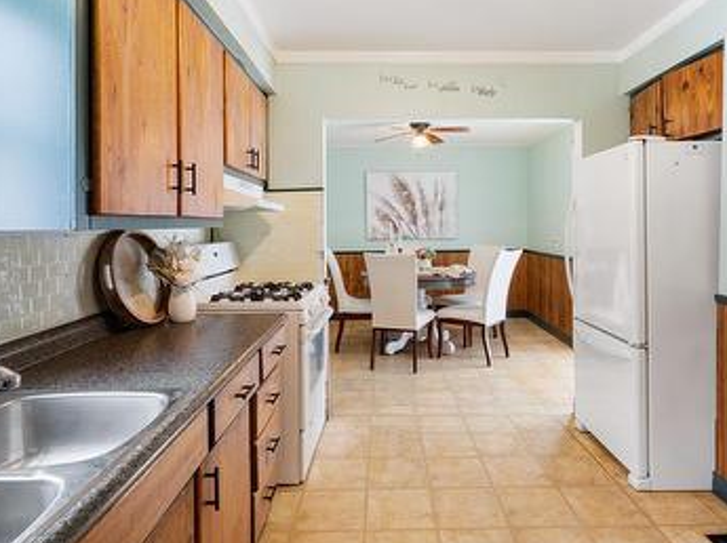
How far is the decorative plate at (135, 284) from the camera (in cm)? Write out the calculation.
Endpoints: (131, 231), (131, 326)
Real span ≈ 37.5 cm
Apparent span = 326 − 231 = 95 px
Focal length ≈ 560 px
Distance = focal length × real span / apparent span = 560 × 37.5 / 95 = 221.1 cm
